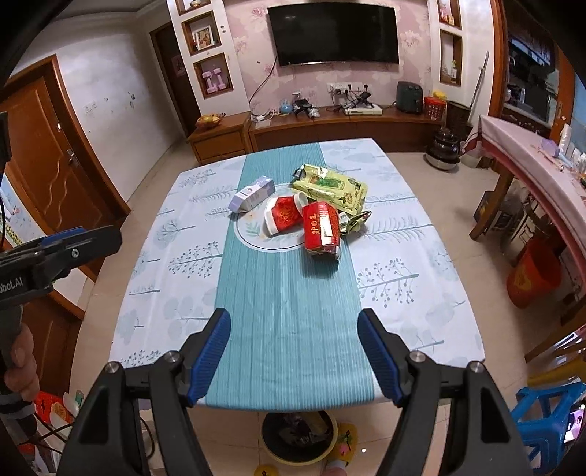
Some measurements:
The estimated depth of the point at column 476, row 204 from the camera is 124.0cm.
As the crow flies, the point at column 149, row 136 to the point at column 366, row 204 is 300.2cm.
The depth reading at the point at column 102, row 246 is 9.3cm.
